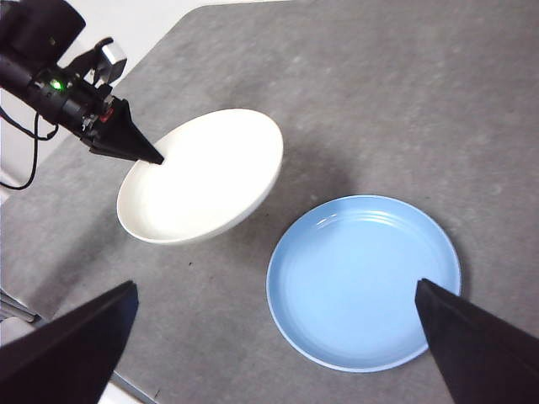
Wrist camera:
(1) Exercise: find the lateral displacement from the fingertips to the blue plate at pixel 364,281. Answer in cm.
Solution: It comes to 9.4 centimeters right.
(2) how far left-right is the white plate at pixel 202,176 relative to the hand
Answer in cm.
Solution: Roughly 8.7 centimeters left.
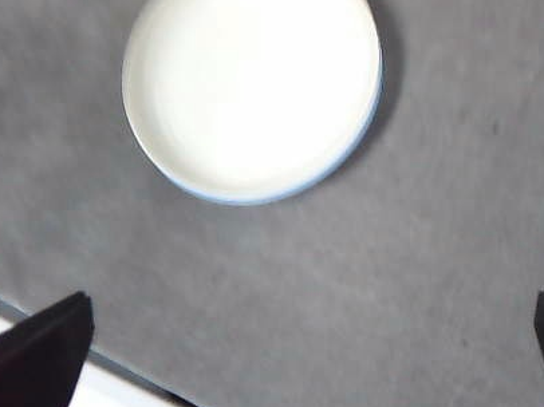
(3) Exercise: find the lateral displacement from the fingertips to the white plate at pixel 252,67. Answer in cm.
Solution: It comes to 4.9 centimeters left.
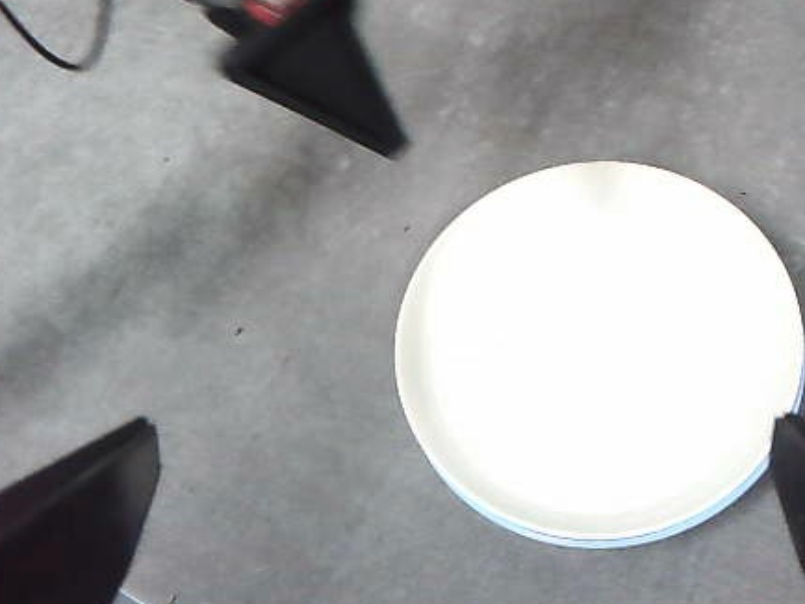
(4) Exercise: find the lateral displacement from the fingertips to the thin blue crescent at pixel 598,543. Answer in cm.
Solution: It comes to 6.0 centimeters right.
